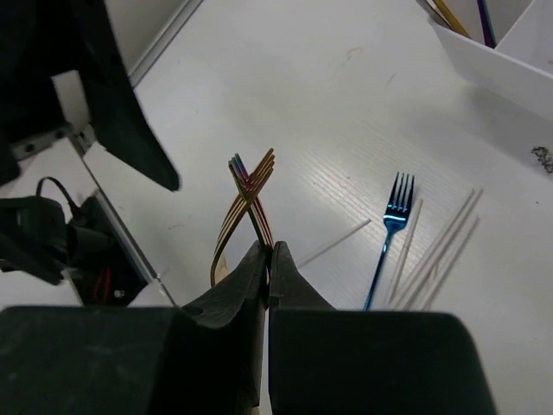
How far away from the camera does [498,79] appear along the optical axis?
0.259 meters

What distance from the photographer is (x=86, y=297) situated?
502 mm

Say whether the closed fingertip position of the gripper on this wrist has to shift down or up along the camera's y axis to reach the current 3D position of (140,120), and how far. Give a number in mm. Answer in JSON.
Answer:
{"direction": "up", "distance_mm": 69}

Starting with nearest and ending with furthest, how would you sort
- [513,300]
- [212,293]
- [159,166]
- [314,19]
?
[212,293] < [159,166] < [513,300] < [314,19]

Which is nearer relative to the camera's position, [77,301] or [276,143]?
[276,143]

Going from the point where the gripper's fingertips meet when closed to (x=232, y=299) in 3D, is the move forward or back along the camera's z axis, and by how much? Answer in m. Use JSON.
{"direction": "back", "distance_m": 0.067}

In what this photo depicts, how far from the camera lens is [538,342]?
27.4 centimetres

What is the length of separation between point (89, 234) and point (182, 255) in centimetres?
14.1

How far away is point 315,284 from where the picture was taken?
1.196 feet

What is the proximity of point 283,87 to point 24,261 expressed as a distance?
36.5 cm

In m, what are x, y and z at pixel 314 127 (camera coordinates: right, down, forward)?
(0.037, -0.094, 0.414)

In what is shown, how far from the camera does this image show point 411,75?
377 millimetres

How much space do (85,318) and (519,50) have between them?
0.913ft

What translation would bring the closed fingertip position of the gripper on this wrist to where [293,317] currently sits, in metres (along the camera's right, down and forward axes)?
(0.007, -0.008, -0.116)

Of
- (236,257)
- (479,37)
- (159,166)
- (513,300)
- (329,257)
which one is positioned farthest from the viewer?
(236,257)

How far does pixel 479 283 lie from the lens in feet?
0.990

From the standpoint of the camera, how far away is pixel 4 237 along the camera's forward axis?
0.147 meters

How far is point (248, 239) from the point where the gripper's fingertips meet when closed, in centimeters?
26.8

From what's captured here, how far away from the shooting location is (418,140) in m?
0.356

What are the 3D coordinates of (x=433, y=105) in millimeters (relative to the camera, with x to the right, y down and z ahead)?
(159, -105, 359)

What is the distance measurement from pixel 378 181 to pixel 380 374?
0.349 metres

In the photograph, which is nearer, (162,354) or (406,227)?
(162,354)

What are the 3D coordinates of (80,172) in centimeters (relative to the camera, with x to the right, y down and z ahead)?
(-35.2, -5.6, 58.1)

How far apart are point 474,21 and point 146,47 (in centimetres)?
58.7

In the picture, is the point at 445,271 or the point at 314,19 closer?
the point at 445,271

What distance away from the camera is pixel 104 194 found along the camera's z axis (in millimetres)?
547

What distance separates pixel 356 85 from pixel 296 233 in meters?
0.191
